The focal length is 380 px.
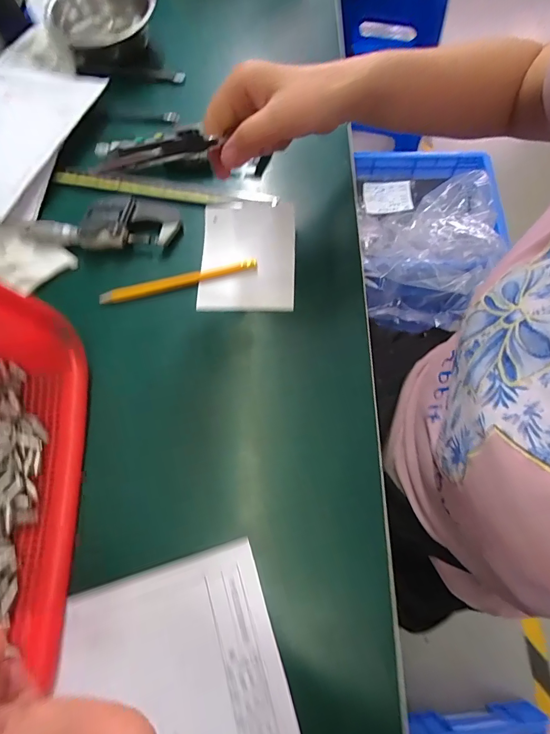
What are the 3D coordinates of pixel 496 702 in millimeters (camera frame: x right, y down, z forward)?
(457, 689, 811)

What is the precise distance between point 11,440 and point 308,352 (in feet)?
0.885

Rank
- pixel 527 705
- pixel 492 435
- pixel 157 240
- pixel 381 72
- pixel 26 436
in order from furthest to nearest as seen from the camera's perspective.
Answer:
pixel 527 705, pixel 157 240, pixel 26 436, pixel 381 72, pixel 492 435

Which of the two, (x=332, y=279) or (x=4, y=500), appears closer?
(x=4, y=500)

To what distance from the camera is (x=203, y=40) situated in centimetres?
52.3

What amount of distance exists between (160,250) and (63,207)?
134 mm

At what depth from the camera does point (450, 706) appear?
2.697ft

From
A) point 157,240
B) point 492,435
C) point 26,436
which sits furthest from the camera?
point 157,240

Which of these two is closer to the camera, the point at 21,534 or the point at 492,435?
the point at 492,435

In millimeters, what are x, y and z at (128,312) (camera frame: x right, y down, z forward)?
(-137, -52, 356)

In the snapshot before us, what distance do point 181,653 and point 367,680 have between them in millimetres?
131

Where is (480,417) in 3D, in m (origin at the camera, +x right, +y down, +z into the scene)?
(0.120, 0.029, 0.223)

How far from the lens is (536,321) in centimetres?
21.5

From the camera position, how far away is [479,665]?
0.865 m

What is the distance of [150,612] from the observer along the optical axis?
0.887ft

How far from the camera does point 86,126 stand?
1.351 ft

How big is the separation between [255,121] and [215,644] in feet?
1.183

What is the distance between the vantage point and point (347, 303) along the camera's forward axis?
377 millimetres

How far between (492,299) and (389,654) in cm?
26.3

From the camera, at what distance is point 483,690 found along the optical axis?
83.0cm

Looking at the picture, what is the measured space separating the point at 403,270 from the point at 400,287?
0.039 meters

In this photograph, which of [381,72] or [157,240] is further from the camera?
[157,240]

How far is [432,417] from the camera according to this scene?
32.2 centimetres
